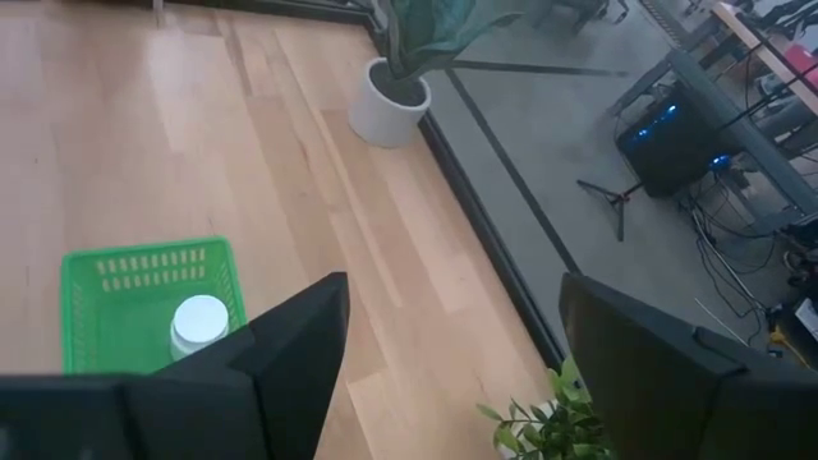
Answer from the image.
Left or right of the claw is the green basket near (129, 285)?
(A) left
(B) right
A
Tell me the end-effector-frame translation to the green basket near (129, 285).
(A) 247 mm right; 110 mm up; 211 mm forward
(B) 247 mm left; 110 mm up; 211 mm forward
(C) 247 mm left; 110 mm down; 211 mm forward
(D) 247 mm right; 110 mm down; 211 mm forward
C
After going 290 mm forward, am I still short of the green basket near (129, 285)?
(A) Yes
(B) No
B
